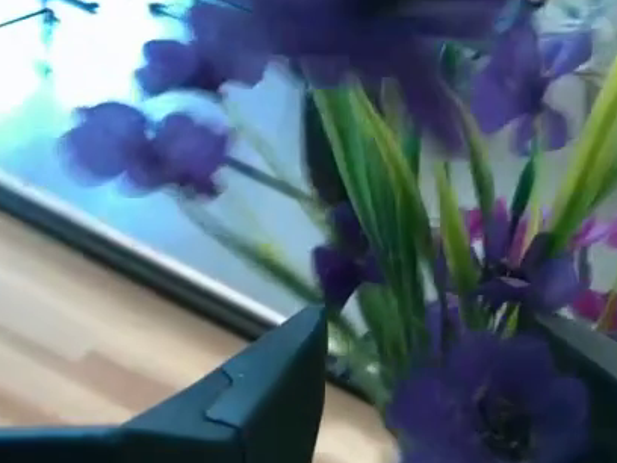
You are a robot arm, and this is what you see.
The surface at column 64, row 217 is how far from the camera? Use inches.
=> 19.8
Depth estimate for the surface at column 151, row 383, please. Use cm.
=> 40.3
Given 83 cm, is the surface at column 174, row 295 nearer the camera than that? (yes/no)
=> yes
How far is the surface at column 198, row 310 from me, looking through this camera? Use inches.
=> 18.1
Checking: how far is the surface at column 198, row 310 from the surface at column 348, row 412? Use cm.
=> 16.2
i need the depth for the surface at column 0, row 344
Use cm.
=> 40.7
